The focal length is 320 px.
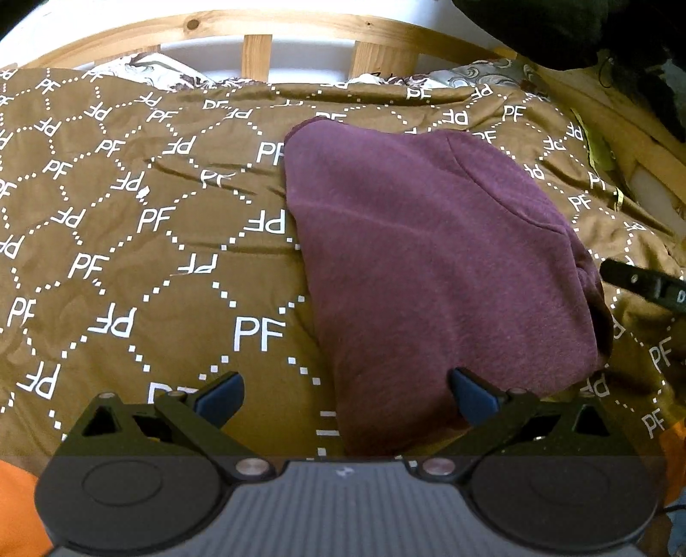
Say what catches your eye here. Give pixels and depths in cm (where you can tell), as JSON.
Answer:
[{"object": "wooden slatted bed rail", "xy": [300, 24]}, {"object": "folded maroon garment", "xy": [428, 266], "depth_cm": 17.2}]

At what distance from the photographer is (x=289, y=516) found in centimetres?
4.4

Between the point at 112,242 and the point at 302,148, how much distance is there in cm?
18.5

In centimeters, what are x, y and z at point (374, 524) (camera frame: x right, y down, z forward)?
(0.5, 3.8, 4.3)

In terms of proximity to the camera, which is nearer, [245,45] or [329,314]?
[329,314]

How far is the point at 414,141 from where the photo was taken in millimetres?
258

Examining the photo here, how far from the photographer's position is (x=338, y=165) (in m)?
0.238

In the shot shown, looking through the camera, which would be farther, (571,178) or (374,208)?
(571,178)

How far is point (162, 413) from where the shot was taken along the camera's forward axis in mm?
76

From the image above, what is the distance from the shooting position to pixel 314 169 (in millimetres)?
247

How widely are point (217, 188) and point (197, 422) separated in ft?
0.776

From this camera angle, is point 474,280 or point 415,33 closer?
point 474,280

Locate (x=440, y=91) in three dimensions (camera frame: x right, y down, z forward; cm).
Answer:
(11.7, -25.6, 32.3)

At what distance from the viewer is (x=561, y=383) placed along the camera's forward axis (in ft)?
0.474

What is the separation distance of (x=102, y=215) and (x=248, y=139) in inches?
6.32

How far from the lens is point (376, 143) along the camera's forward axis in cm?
24.7

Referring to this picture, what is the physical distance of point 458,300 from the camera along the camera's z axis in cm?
16.2

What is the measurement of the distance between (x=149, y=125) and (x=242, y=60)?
22.2 cm
